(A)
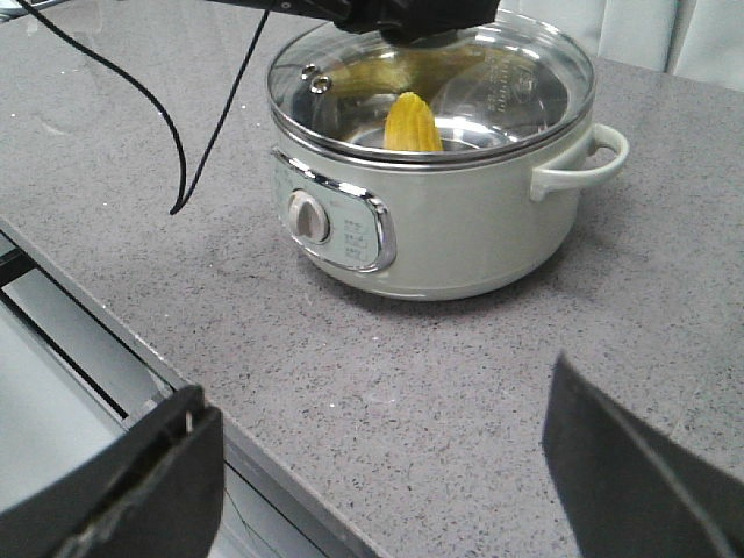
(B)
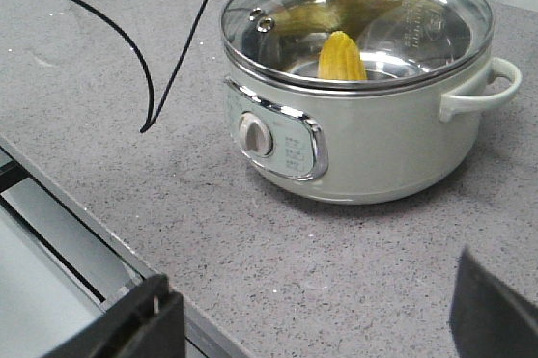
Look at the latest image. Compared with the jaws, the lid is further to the right in the image.
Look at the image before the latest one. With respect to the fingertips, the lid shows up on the right side of the frame.
